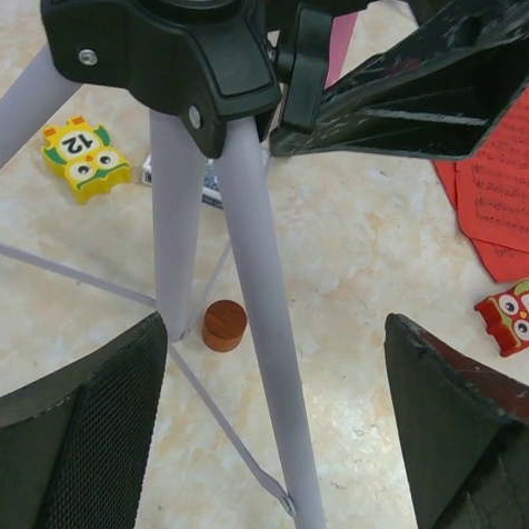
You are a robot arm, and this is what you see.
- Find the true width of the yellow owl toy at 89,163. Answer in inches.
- 1.9 in
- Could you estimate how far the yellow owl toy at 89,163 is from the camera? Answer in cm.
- 37.8 cm
